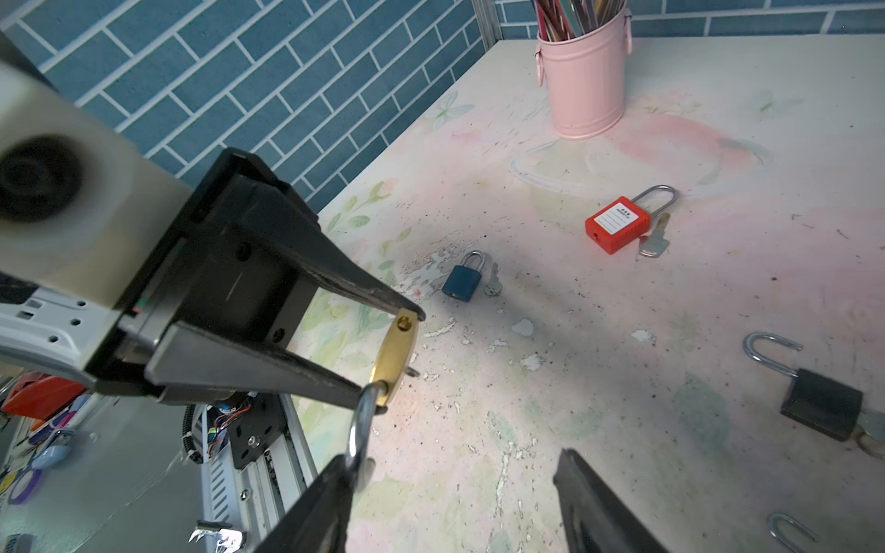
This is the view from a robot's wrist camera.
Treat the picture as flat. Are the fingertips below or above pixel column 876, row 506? above
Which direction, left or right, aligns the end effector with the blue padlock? right
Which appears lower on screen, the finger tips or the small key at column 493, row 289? the finger tips
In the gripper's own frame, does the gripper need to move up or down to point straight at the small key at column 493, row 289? down
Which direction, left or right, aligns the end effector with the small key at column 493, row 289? right
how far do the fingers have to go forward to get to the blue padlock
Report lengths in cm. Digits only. 26.7
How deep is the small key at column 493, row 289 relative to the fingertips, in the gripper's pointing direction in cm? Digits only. 25.0
